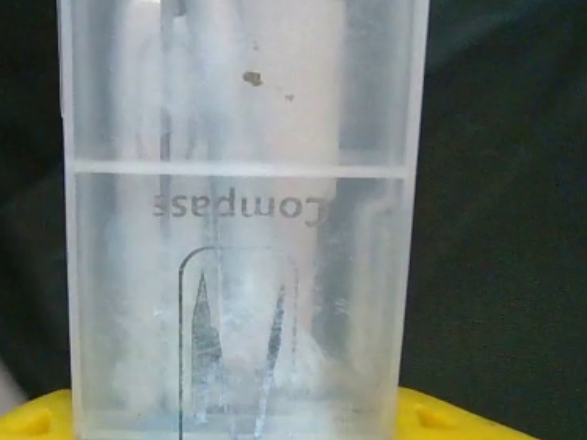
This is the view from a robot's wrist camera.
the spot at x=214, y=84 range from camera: 66 millimetres
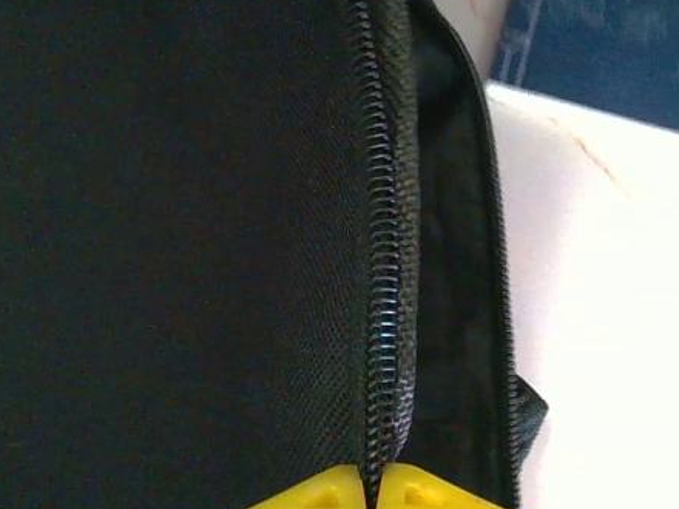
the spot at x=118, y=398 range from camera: 185 millimetres
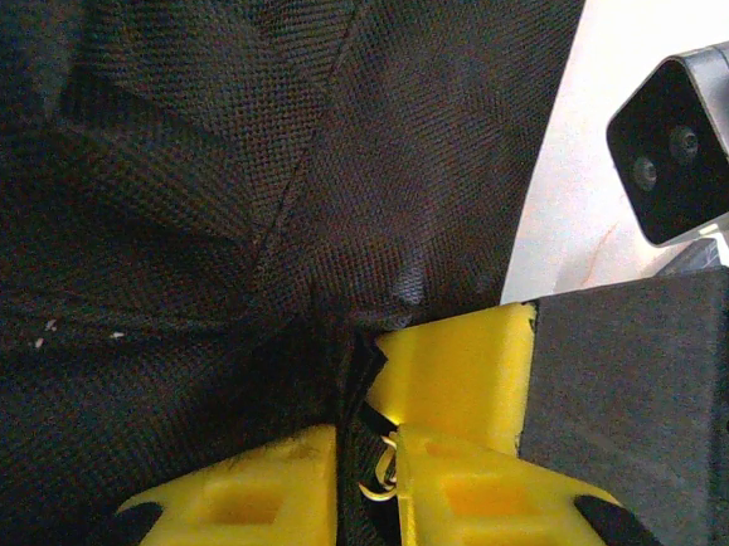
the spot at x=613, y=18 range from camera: 216 millimetres
